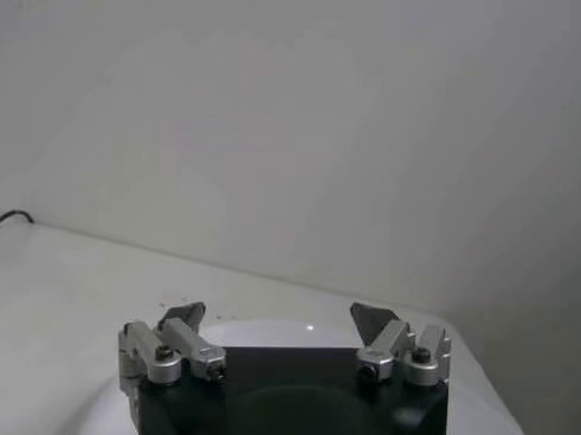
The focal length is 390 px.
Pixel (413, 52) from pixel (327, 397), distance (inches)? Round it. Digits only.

18

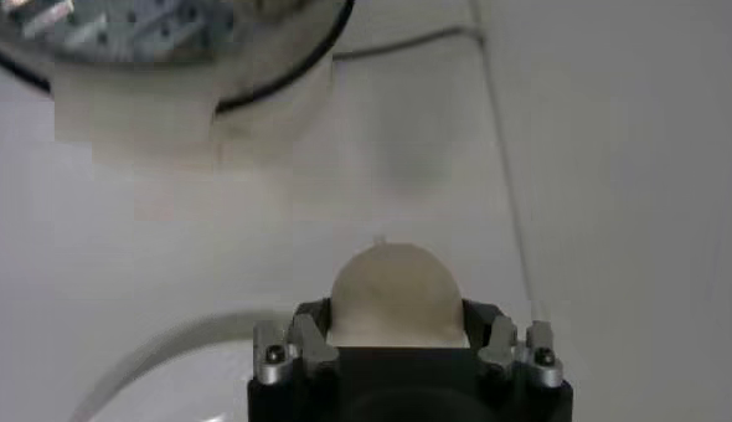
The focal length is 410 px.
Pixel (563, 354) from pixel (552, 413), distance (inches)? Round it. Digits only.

13

